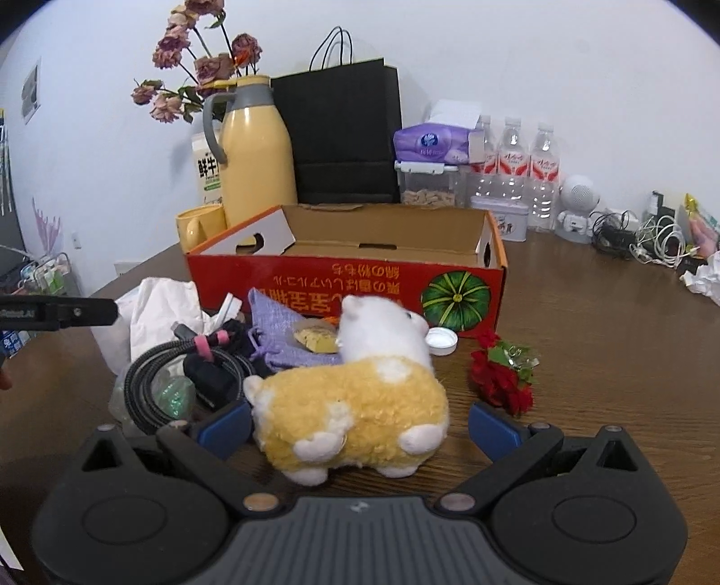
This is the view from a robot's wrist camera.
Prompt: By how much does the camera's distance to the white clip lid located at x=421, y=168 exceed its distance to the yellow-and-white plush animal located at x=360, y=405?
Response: approximately 36.0cm

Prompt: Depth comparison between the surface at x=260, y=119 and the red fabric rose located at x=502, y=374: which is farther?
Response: the surface at x=260, y=119

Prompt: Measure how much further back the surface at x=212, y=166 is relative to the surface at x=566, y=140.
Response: approximately 10.0cm

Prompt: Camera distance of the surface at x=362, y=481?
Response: approximately 18.2cm

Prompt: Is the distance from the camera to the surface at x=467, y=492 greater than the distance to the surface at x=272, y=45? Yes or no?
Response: no

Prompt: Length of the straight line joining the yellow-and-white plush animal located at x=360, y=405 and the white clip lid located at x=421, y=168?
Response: approximately 48.1cm

